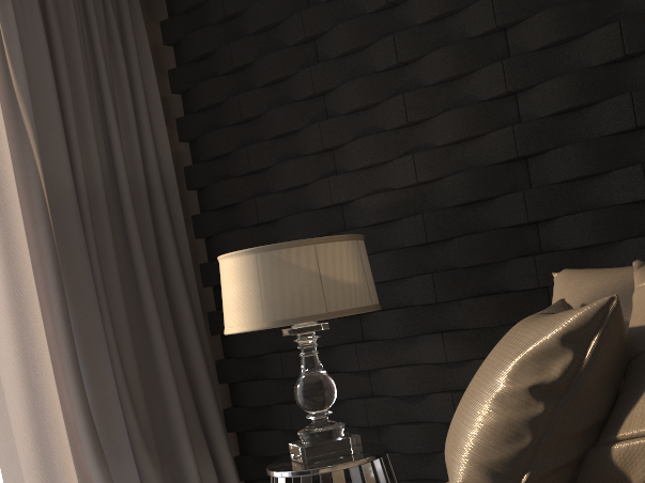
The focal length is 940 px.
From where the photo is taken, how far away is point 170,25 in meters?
3.95

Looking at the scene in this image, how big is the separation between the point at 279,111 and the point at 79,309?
1016mm

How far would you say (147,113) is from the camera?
397cm

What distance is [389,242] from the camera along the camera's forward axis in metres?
3.23

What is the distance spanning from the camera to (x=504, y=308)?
9.42 feet

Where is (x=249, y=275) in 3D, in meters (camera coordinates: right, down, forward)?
(-0.20, 0.09, 2.65)

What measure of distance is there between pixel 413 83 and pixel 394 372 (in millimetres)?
976

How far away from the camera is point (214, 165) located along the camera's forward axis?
152 inches

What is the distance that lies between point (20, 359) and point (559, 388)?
2.29 meters

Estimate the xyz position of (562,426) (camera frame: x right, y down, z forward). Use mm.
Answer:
(400, 312, 1534)

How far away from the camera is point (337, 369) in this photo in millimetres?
3443

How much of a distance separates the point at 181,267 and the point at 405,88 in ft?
4.24

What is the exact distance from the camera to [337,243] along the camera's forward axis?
2668mm

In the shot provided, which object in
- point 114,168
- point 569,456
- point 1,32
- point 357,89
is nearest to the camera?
point 569,456

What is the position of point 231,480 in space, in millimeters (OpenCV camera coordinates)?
(-357, 946, 3765)

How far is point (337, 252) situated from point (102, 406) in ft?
4.27

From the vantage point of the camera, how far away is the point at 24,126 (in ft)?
11.4

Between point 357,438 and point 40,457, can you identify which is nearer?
point 357,438

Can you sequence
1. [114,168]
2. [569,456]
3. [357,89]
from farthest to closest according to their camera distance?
[114,168] > [357,89] > [569,456]

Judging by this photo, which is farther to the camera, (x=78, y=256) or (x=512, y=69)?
(x=78, y=256)

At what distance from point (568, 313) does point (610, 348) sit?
0.09 meters

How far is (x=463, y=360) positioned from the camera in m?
3.00

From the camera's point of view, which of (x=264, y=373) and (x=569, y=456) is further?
(x=264, y=373)
